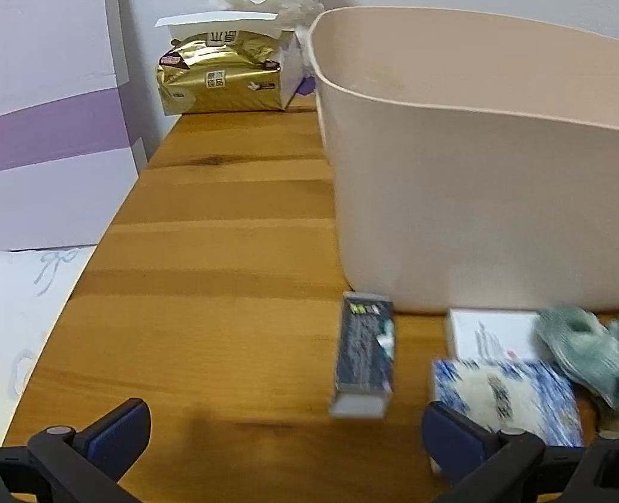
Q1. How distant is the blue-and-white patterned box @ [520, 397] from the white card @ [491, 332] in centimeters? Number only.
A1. 4.2

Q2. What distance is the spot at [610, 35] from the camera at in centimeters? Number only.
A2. 54.5

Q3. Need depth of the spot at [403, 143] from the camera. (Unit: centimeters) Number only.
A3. 15.4

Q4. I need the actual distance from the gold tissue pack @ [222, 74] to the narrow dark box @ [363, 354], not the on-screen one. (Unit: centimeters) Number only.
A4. 34.6

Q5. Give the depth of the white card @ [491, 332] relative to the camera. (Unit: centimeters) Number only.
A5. 20.0

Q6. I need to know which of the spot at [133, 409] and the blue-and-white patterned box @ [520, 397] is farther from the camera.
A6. blue-and-white patterned box @ [520, 397]

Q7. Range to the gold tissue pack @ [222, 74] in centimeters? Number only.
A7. 42.5

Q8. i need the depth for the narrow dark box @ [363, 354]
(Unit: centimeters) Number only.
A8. 18.6

